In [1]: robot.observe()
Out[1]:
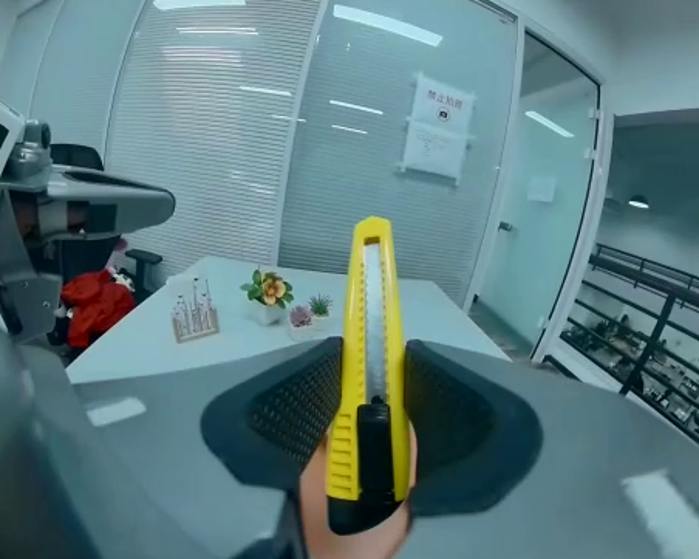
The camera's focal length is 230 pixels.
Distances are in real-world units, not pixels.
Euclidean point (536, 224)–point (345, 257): 1290 millimeters
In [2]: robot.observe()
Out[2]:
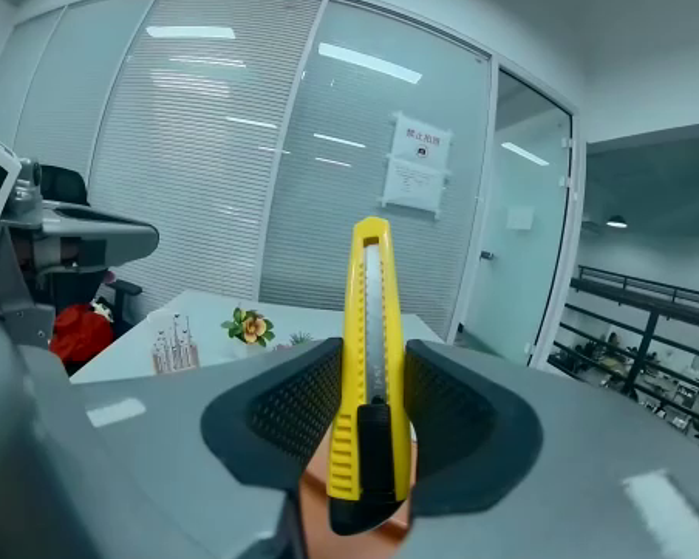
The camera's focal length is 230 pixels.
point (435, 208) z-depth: 1094 millimeters
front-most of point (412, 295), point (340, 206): point (340, 206)
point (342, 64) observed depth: 846 millimeters
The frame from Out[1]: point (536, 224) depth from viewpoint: 1258 millimeters
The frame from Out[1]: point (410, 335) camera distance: 633 millimeters
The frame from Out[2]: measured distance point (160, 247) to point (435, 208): 1389 millimeters
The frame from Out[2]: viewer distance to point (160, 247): 1000 millimeters
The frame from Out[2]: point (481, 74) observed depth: 904 millimeters
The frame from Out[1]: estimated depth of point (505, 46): 695 millimeters
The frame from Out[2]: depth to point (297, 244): 1081 millimeters
